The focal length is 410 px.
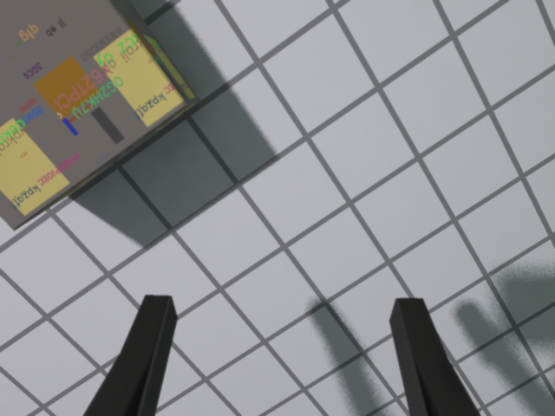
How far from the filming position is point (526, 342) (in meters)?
0.284

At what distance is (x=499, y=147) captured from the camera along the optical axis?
9.49 inches

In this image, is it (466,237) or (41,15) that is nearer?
(41,15)

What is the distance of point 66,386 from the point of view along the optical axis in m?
0.264

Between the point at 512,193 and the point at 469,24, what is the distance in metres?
0.102

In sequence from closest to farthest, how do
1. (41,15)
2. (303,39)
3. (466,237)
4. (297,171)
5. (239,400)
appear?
(41,15) → (303,39) → (297,171) → (466,237) → (239,400)

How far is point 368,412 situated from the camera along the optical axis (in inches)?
11.41

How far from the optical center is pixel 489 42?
223 mm

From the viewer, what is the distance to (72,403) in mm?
268

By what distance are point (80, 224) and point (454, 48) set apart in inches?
8.99

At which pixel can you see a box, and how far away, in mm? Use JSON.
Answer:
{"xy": [76, 96], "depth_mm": 161}

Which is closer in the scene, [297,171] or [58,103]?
[58,103]

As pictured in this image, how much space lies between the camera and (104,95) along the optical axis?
6.38 inches

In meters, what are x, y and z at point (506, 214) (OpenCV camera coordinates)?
(0.140, 0.004, 0.254)

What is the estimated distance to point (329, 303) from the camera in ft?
0.859

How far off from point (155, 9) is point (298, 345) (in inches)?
8.36

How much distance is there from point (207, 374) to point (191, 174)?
13.4 cm

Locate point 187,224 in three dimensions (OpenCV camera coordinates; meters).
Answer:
(-0.052, 0.010, 0.239)
